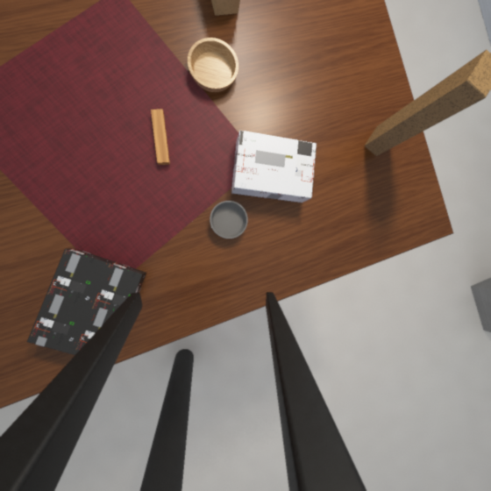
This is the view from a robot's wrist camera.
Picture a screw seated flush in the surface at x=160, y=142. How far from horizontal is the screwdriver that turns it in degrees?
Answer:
90
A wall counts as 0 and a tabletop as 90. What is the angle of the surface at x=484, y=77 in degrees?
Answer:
90
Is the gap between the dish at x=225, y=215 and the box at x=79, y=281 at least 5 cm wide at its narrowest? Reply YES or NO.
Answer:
YES
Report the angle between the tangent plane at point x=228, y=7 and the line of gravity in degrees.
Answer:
0
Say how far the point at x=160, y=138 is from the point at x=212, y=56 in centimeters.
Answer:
14
